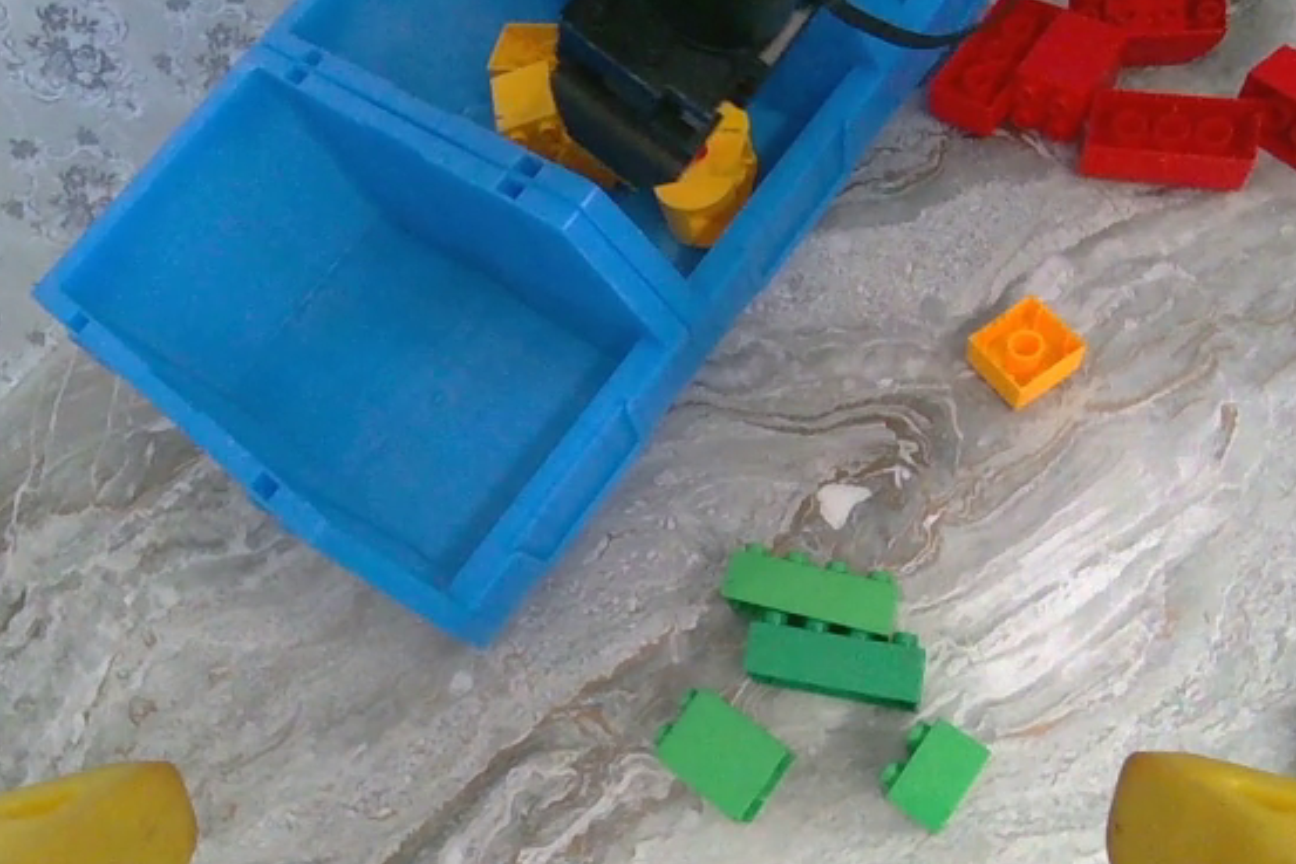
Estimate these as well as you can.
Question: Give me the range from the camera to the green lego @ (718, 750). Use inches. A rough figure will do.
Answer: 13 in

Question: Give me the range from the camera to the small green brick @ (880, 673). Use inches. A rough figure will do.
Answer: 13 in

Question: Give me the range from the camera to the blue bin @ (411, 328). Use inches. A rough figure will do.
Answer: 19 in

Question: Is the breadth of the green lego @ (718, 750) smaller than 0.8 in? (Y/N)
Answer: N

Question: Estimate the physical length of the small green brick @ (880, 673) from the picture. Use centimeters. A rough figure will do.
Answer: 6 cm

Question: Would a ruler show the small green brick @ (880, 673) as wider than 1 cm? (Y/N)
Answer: Y

